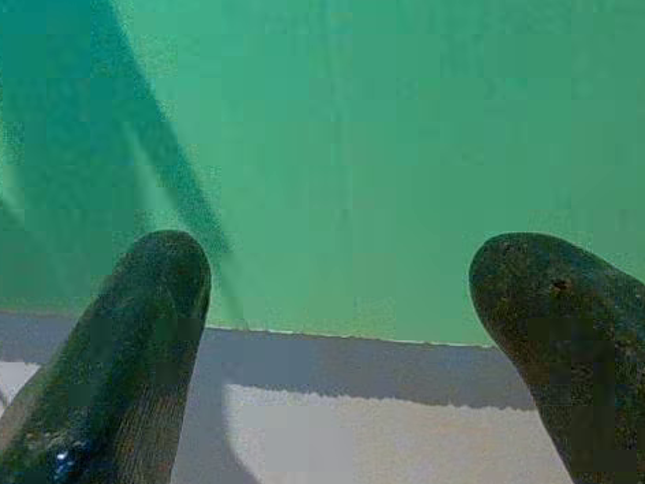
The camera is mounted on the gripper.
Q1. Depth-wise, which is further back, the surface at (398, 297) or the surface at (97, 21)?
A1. The surface at (398, 297), it's more distant.

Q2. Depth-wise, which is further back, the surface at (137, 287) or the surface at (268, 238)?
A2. The surface at (268, 238), it's more distant.

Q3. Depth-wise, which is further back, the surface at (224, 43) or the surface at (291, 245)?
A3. The surface at (291, 245), it's more distant.

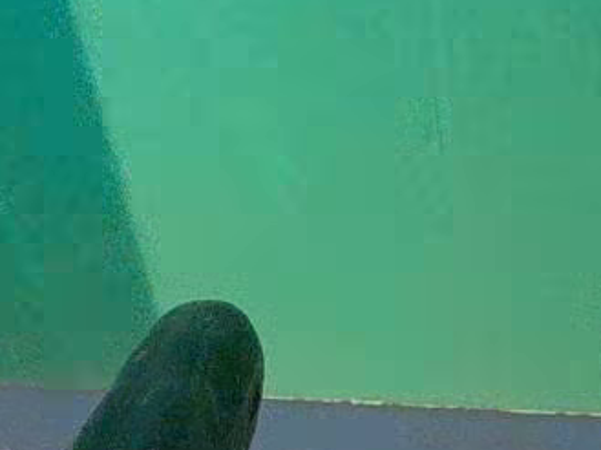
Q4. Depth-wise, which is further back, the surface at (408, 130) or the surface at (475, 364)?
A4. The surface at (475, 364), it's more distant.

